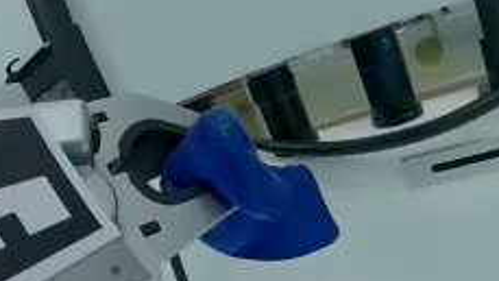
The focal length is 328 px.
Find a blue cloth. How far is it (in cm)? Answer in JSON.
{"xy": [251, 194], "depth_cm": 18.1}
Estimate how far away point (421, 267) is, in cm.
28.0
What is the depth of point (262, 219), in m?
0.19
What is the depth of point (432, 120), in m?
0.23
